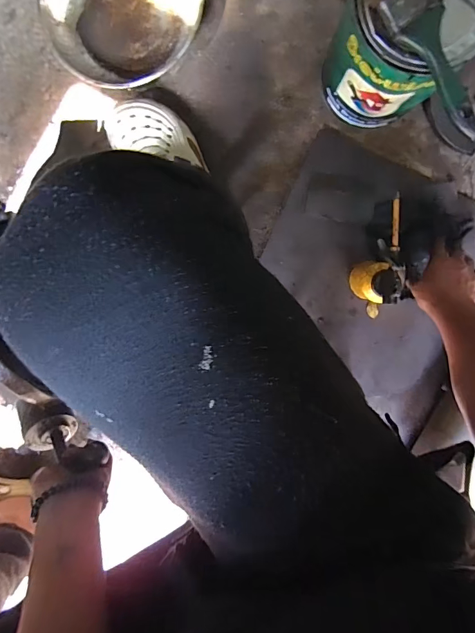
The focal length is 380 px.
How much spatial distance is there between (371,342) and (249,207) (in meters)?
0.318

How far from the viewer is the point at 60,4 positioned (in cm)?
57.9

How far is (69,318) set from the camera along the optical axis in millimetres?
201

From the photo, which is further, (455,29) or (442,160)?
(442,160)

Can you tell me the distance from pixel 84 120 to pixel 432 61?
544 mm

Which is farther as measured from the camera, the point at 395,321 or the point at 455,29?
the point at 395,321

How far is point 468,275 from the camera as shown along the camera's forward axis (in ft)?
1.745

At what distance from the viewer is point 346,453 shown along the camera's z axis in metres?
0.258

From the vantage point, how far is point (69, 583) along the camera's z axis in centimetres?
34.2

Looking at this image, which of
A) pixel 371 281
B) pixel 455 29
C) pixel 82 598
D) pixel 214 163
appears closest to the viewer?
pixel 82 598

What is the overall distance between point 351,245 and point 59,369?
0.539 meters

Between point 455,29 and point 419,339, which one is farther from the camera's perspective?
point 419,339

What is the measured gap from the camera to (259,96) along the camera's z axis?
0.611m

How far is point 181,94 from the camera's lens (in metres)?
0.617

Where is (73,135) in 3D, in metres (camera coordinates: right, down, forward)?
(-0.284, -0.316, 0.638)

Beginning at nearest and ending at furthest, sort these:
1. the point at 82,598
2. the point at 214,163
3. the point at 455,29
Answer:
the point at 82,598
the point at 455,29
the point at 214,163

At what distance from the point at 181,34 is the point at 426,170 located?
47.0 cm

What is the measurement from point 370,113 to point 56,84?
1.730 feet

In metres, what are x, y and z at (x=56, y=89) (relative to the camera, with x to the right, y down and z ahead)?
(-0.313, -0.394, 0.630)

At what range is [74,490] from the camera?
408 millimetres

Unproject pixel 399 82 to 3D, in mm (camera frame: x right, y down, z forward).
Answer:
(197, -285, 439)

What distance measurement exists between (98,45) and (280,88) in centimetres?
31.8

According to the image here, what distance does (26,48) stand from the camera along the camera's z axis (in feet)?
2.027
